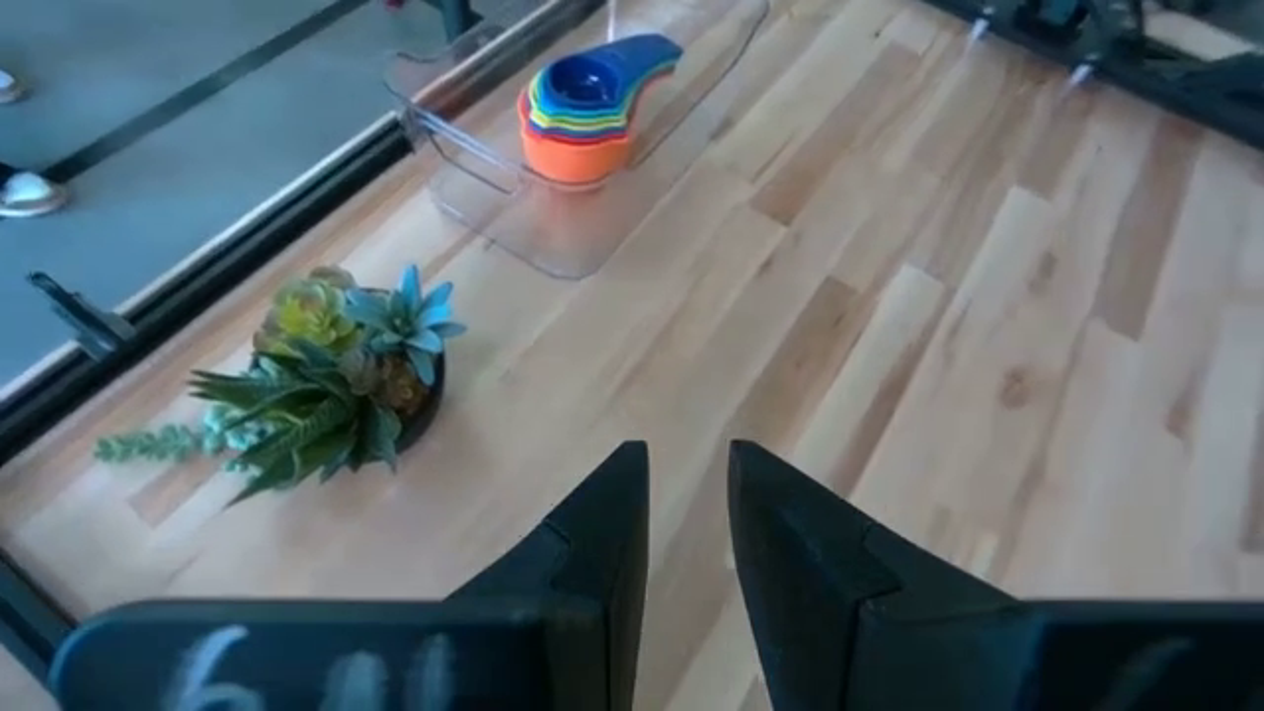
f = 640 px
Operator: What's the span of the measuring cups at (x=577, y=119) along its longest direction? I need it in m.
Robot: 0.114 meters.
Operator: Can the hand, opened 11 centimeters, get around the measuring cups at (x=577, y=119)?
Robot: Yes.
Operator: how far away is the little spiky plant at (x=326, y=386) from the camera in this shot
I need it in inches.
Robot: 11.4 inches.
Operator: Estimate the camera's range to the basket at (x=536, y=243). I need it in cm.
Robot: 46.8 centimeters.
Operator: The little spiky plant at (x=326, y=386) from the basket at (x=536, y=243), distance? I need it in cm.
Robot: 21.5 centimeters.
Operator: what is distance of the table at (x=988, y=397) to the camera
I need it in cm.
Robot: 44.0 centimeters.
